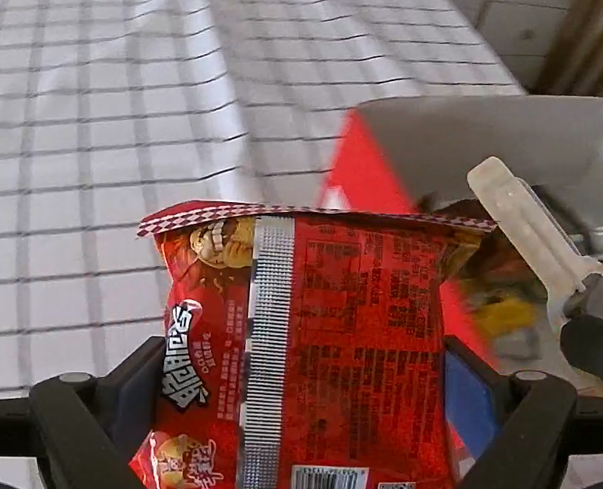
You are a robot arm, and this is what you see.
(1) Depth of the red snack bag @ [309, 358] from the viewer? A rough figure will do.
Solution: 13 cm
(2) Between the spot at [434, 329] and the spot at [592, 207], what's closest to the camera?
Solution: The spot at [434, 329]
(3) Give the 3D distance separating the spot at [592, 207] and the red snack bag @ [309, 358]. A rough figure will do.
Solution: 46 cm
